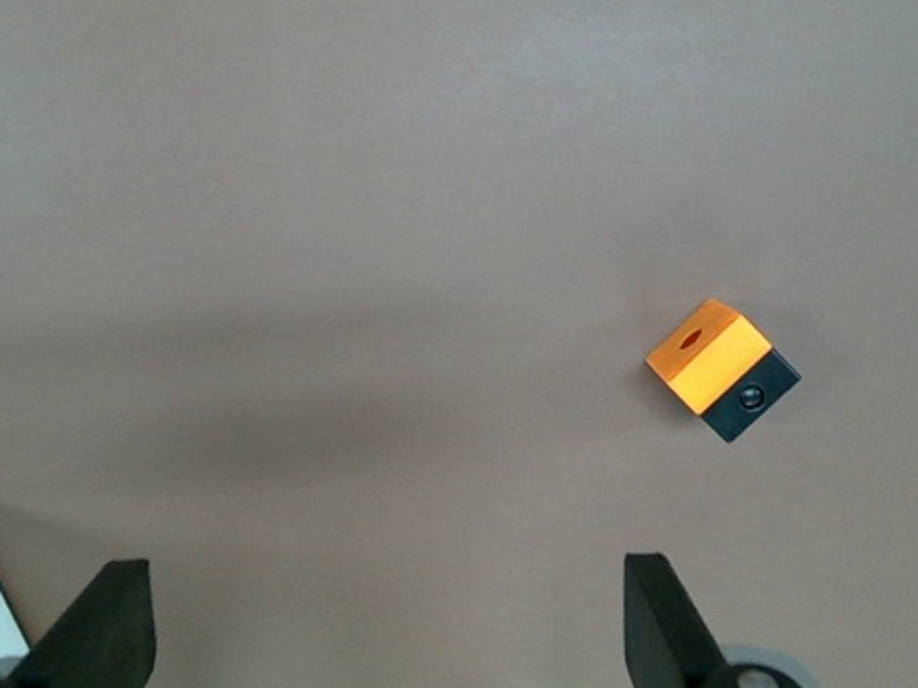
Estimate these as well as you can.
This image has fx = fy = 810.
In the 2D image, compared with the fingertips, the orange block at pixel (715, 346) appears higher.
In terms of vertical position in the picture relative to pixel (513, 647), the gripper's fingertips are further up.
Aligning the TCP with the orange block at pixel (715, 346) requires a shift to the right.
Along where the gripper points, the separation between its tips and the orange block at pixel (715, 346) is 40 centimetres.
